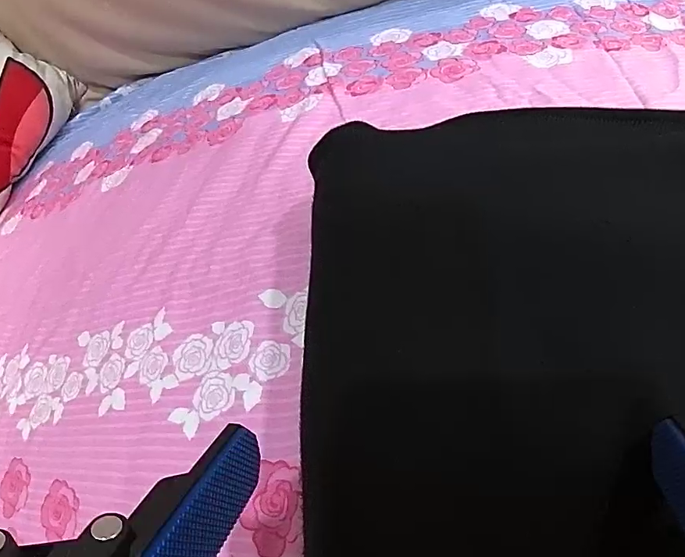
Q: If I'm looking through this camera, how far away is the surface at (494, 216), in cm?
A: 16.8cm
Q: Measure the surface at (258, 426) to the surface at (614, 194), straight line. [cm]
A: 17.4cm
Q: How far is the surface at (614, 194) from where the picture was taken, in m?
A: 0.152m
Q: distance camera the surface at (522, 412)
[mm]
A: 125mm
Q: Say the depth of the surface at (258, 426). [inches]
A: 8.0in
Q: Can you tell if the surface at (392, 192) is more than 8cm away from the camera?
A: yes
